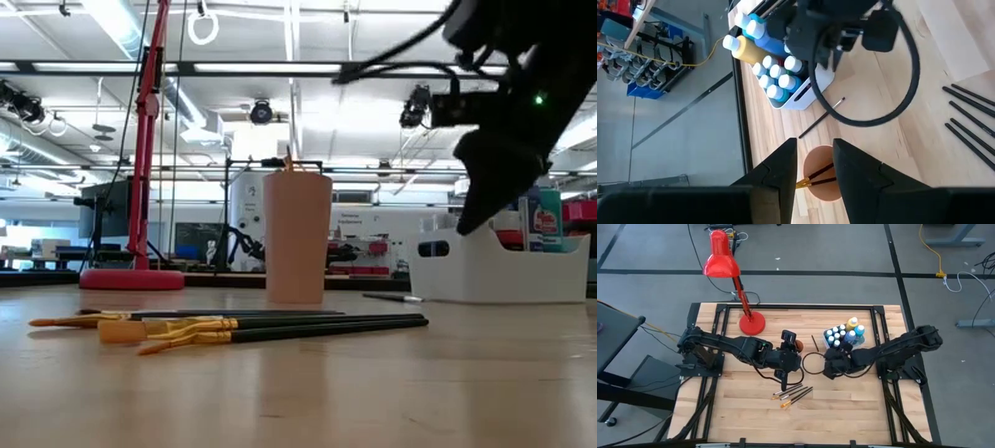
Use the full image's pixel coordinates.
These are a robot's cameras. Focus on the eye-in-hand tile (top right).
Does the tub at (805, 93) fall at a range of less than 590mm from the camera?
Yes.
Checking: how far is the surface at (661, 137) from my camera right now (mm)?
3106
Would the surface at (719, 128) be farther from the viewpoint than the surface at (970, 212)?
Yes.
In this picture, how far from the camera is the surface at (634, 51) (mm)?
2186
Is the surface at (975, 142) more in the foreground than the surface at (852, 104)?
Yes.
